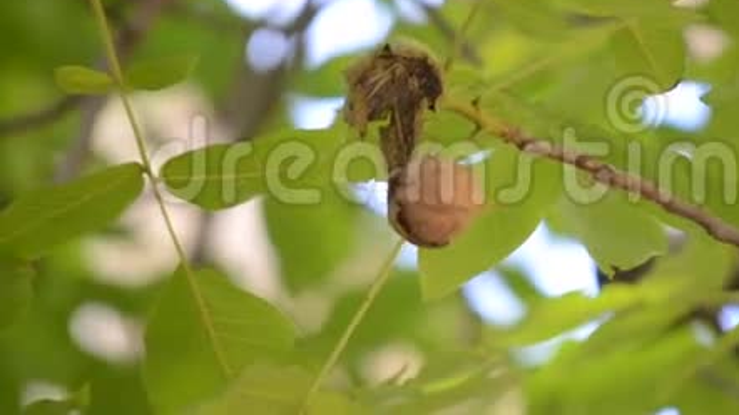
| width of the brown nut near (x=433, y=201) in scene | 3.2 cm |
| Distance (the leaf stem near (x=141, y=138), the brown nut near (x=433, y=201)) | 13.0 cm |
| the brown nut near (x=433, y=201) depth | 84.3 cm |
